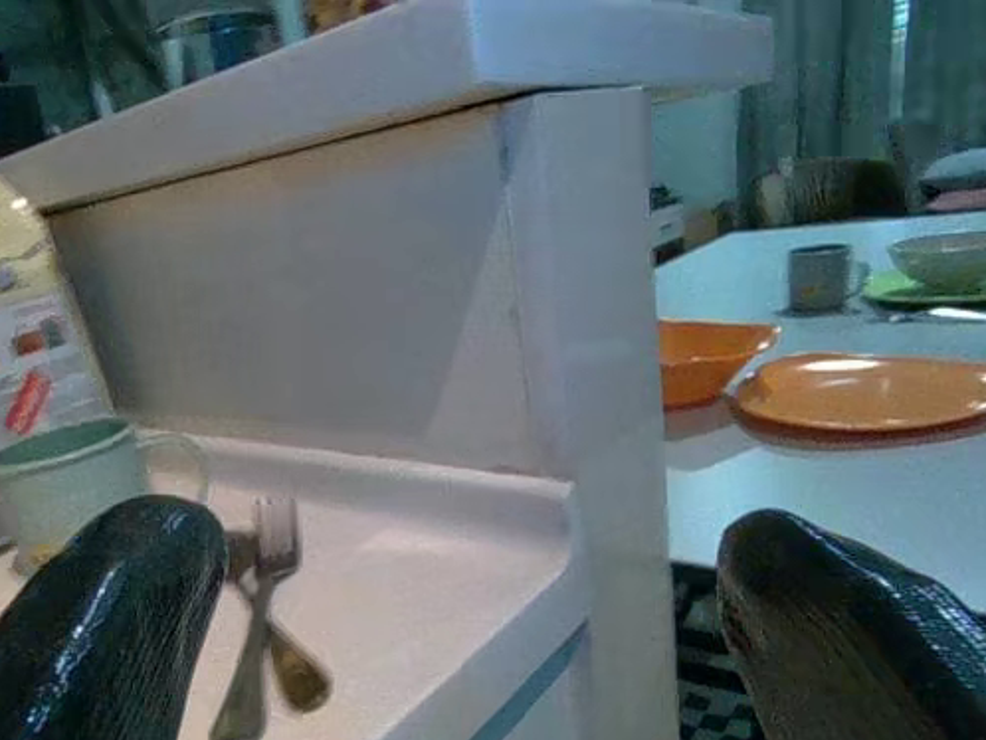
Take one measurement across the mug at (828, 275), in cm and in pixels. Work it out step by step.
Actual size: about 7.9 cm
Endpoints: (828, 246), (828, 309)
Apparent size = 309 - 246 = 63 px
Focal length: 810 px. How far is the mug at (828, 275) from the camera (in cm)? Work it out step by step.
Distance = focal length * actual size / apparent size = 810 * 7.9 / 63 = 101.6 cm
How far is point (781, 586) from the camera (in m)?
0.088
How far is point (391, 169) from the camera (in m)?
0.364
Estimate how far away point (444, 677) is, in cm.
31.4
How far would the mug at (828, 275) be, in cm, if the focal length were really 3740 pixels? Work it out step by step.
Distance = focal length * actual size / apparent size = 3740 * 7.9 / 63 = 469.0 cm
